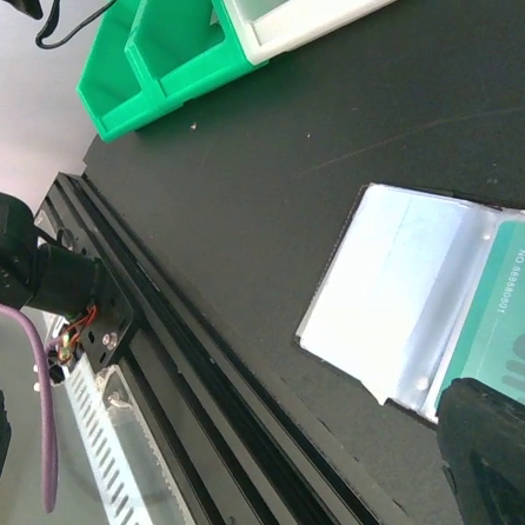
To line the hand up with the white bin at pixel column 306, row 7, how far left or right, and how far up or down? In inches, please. 2.2 inches to the right / 3.2 inches up.
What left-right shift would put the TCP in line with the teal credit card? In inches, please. 4.5 inches to the right.
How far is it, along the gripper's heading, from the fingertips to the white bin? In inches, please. 10.7 inches.
